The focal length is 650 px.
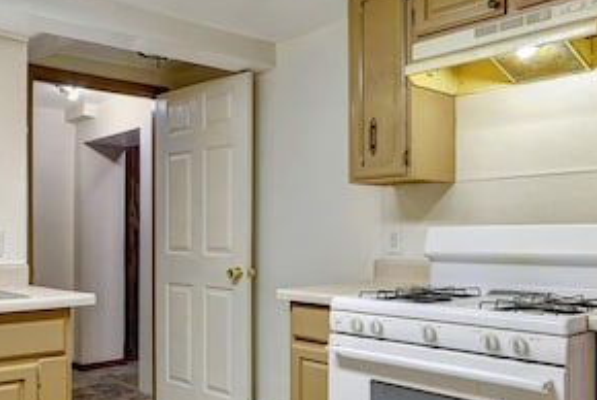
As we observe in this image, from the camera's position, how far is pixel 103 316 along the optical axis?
530 centimetres

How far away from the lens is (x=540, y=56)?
7.87 feet

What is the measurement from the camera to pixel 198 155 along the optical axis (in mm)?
3798

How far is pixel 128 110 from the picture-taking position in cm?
477

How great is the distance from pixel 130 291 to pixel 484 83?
146 inches

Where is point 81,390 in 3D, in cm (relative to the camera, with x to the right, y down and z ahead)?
(-156, 137, 451)

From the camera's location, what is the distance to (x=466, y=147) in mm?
2782

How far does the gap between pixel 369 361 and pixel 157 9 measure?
5.91 feet

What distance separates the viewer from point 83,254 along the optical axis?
5312mm

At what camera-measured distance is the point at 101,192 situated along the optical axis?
529cm

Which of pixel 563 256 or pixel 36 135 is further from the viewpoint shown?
pixel 36 135

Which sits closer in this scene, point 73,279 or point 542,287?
point 542,287

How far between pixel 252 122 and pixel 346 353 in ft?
5.69

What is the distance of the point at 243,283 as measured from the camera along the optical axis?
11.5 ft

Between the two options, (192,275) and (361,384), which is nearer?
(361,384)

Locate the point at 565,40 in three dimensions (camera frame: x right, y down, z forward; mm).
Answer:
(809, -486, 2108)

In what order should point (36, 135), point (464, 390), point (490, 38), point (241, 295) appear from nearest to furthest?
point (464, 390) → point (490, 38) → point (241, 295) → point (36, 135)

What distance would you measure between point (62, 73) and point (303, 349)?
2.16 m

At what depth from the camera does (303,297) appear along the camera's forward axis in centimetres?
254

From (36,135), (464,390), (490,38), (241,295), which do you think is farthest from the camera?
(36,135)

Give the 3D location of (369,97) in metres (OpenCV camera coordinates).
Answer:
(0.28, -0.41, 2.73)

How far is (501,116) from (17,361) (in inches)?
80.3

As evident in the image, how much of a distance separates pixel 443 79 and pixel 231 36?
120 centimetres
